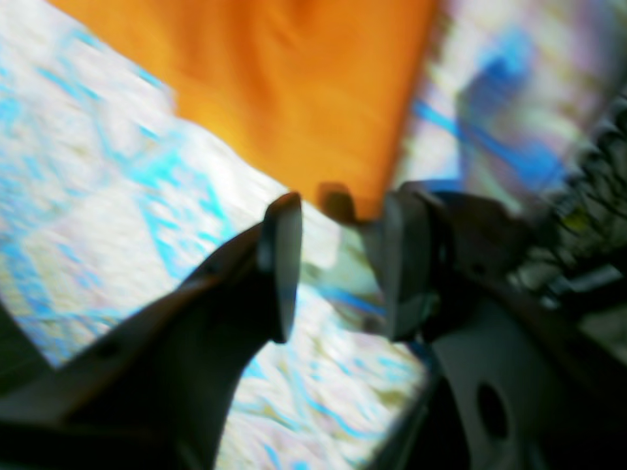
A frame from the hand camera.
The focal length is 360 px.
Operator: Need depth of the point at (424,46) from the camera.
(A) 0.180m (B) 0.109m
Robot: (B) 0.109m
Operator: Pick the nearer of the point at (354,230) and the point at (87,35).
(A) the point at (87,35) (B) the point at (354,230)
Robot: (B) the point at (354,230)
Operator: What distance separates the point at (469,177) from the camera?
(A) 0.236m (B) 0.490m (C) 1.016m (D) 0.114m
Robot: (D) 0.114m
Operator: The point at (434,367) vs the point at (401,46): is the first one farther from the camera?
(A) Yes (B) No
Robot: (A) Yes
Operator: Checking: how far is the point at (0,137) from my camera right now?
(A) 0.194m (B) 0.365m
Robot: (B) 0.365m
